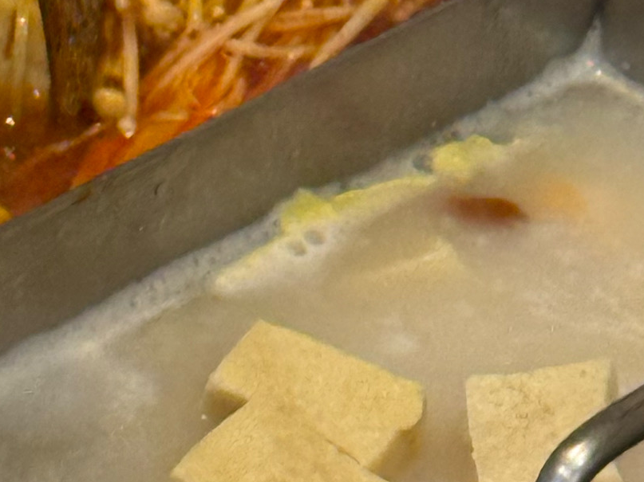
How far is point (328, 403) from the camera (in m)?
1.17
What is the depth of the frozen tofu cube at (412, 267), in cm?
121.0
